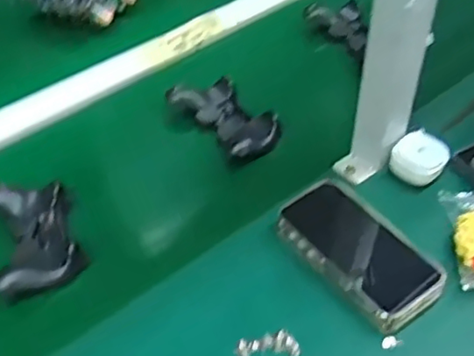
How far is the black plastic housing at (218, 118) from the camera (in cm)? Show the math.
Endpoints: (176, 86), (256, 159)
Real size ≈ 13.3 cm
Size in the image = √((256 - 176)² + (159 - 86)²) = 108 px
Focal length ≈ 600 px
Distance from the camera = focal length × real size / size in the image = 600 × 13.3 / 108 = 73.9 cm
